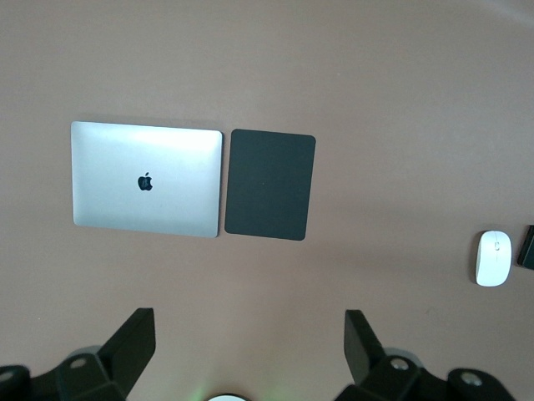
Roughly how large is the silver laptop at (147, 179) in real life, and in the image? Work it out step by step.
Actual size: about 30.4 cm
Opposite edges: (73, 174), (219, 184)
Apparent size = sqrt((219 - 73)^2 + (184 - 174)^2) = 146 px
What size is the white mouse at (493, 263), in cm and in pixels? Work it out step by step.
Actual size: about 10.9 cm
Opposite edges: (492, 286), (496, 231)
Apparent size = sqrt((496 - 492)^2 + (286 - 231)^2) = 55 px
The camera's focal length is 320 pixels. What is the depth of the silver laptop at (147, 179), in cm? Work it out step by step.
Depth = focal length * actual size / apparent size = 320 * 30.4 / 146 = 66.6 cm
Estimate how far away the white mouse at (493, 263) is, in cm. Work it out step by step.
Depth = focal length * actual size / apparent size = 320 * 10.9 / 55 = 63.4 cm
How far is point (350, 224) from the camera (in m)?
0.64
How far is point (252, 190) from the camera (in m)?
0.64
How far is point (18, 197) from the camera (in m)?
0.67
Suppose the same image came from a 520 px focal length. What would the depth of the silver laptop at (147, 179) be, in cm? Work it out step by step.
Depth = focal length * actual size / apparent size = 520 * 30.4 / 146 = 108.3 cm
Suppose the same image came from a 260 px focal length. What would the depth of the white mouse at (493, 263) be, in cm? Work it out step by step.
Depth = focal length * actual size / apparent size = 260 * 10.9 / 55 = 51.5 cm
